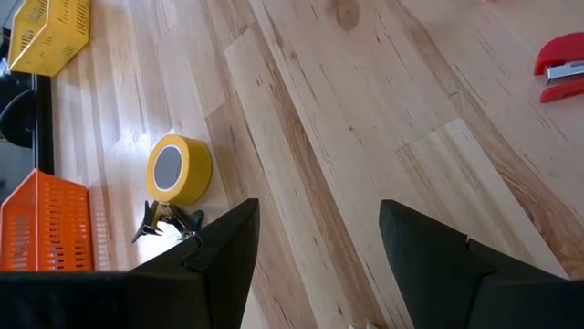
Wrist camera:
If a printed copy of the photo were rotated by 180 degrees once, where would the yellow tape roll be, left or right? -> Right
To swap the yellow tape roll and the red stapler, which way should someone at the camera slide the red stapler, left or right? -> Left
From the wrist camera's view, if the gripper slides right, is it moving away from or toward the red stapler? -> Toward
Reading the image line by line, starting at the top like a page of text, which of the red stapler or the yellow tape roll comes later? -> The yellow tape roll
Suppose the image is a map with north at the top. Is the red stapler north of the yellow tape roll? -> Yes
